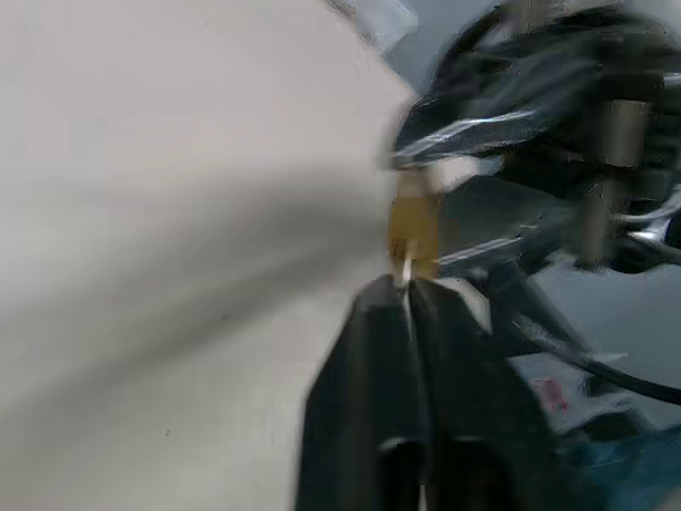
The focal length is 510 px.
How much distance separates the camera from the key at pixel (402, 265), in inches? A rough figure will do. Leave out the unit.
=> 4
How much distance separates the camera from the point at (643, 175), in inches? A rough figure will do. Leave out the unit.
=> 5
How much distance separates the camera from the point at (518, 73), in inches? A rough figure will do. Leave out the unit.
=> 4
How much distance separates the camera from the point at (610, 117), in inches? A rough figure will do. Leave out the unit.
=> 5
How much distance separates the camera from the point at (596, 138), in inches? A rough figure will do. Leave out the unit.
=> 5
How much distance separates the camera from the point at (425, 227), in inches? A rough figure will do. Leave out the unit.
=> 4
